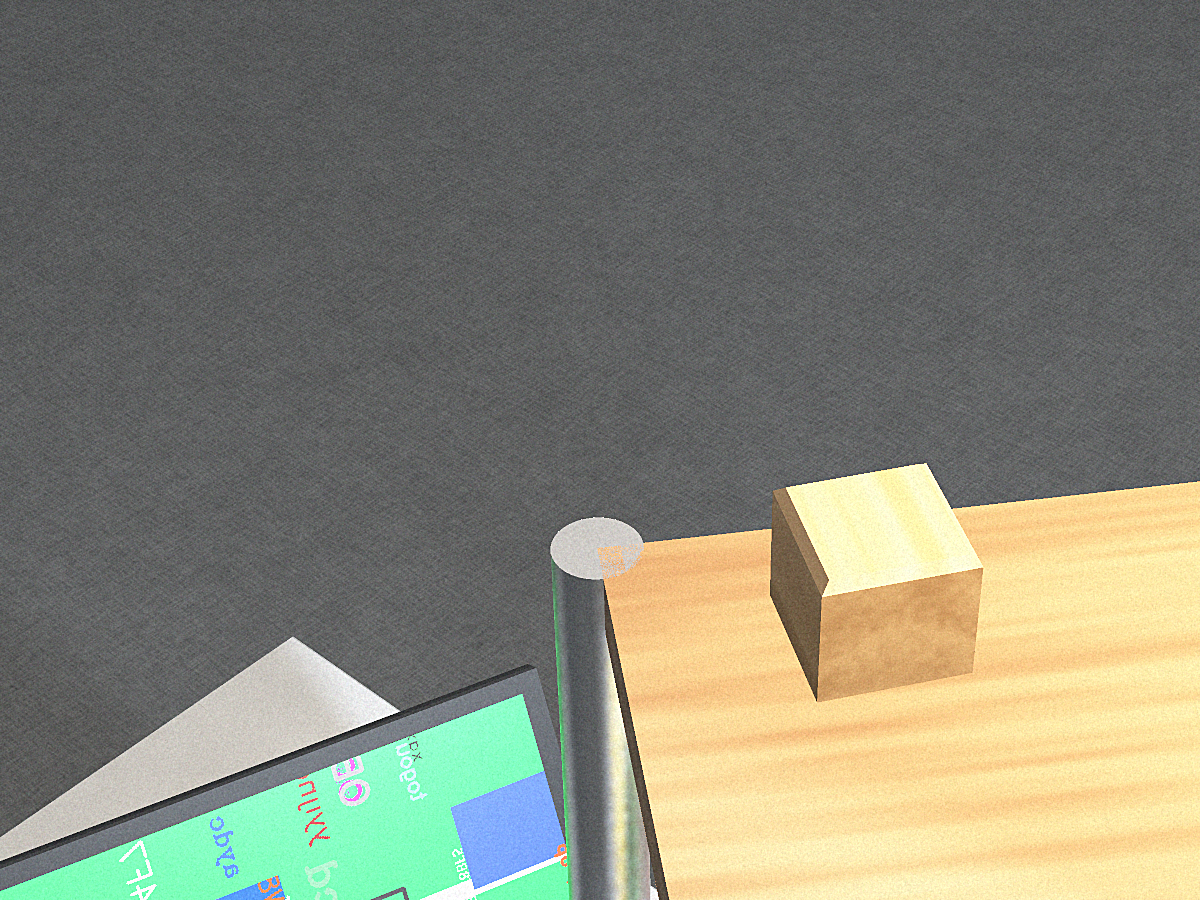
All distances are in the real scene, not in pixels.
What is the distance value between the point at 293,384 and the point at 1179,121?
1150mm

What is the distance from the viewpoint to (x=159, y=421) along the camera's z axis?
8.059 ft

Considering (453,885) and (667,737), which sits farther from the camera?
(453,885)

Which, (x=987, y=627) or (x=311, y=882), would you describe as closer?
(x=987, y=627)

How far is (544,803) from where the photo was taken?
0.958 metres

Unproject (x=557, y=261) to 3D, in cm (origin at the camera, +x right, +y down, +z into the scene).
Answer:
(-4.8, -21.5, 266.7)

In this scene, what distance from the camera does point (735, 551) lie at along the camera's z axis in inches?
14.10

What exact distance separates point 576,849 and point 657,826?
0.273 feet

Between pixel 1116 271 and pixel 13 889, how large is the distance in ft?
6.405

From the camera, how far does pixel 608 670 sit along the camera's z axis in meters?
0.366

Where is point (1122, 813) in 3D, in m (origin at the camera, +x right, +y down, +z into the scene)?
(0.070, 0.049, 0.315)

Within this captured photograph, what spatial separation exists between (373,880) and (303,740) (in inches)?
10.31

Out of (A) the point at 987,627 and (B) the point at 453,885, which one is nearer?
(A) the point at 987,627

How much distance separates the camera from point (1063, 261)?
264.0 cm

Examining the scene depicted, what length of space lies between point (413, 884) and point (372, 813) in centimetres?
3.5

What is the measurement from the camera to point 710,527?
2302 millimetres

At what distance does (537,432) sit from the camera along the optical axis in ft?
7.957

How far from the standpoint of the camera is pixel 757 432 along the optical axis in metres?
2.416

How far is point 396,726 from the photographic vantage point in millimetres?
933

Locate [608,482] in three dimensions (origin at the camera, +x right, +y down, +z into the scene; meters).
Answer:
(0.009, 0.033, 2.359)
